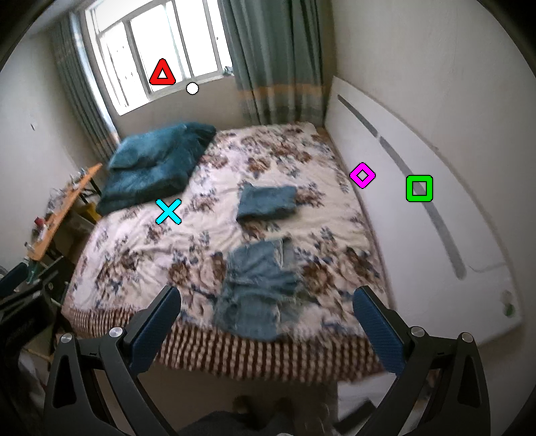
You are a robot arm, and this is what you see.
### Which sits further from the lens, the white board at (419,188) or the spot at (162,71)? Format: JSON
{"answer": "spot at (162,71)"}

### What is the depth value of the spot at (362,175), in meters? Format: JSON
{"answer_m": 1.066}

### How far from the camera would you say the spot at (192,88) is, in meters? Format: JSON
{"answer_m": 1.625}

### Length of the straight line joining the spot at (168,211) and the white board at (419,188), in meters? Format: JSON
{"answer_m": 1.309}

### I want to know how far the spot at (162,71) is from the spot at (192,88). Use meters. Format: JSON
{"answer_m": 0.505}

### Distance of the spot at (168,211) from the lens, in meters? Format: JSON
{"answer_m": 1.191}

